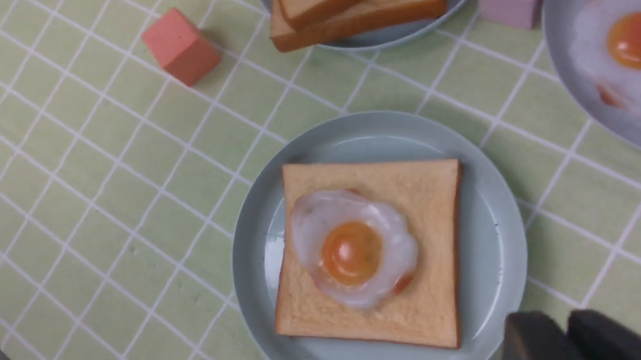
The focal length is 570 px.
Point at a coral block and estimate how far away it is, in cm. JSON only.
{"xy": [186, 55], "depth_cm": 41.5}
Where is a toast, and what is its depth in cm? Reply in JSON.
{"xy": [415, 318], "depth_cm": 33.8}
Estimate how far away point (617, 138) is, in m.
0.340
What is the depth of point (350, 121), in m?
0.377
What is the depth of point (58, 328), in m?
0.437
